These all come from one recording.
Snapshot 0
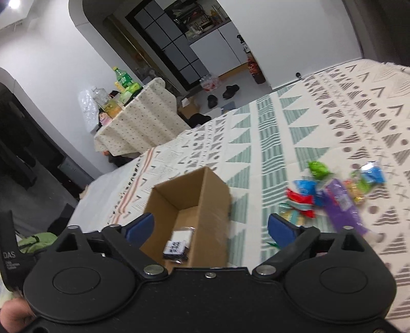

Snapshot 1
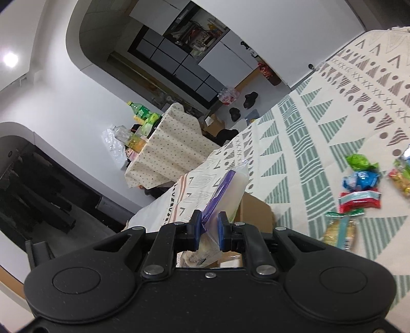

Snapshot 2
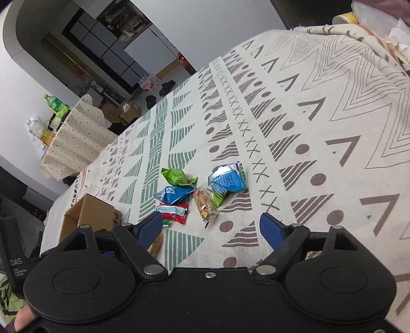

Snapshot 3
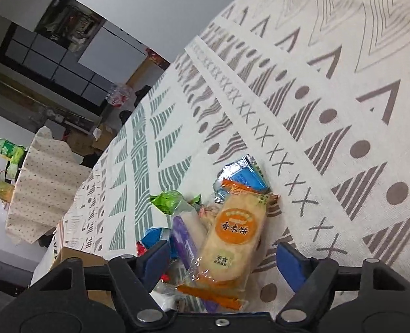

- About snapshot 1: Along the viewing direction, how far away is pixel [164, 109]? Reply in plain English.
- It's 296.3 cm away.
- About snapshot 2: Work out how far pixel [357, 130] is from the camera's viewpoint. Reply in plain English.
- Pixel [357, 130] sits about 16.7 cm away.
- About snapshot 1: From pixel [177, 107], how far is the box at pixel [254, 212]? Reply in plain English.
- I get 100.6 cm.
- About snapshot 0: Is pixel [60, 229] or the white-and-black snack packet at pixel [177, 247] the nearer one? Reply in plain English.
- Looks like the white-and-black snack packet at pixel [177, 247].
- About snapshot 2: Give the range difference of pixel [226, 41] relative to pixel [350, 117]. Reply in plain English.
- 104.3 cm more distance.
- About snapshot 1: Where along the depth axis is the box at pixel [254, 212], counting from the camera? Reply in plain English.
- It's 29.0 cm away.
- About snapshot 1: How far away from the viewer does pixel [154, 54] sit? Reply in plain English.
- 281.3 cm or so.
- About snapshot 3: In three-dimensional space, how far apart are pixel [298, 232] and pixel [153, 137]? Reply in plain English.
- Looks like 34.9 cm.
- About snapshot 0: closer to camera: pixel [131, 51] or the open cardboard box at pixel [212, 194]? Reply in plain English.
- That's the open cardboard box at pixel [212, 194].
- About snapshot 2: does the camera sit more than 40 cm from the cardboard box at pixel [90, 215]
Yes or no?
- No
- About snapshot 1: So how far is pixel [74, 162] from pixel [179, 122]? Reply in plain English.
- roughly 122.9 cm
